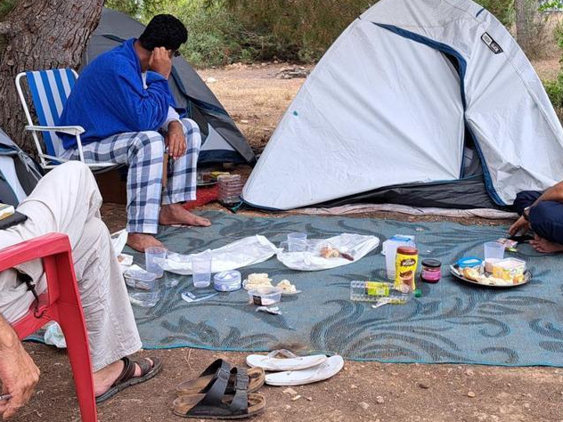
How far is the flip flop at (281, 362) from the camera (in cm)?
281.1
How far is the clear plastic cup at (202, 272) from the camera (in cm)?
358.6
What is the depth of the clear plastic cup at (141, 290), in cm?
354.3
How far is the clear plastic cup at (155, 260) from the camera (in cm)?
371.5
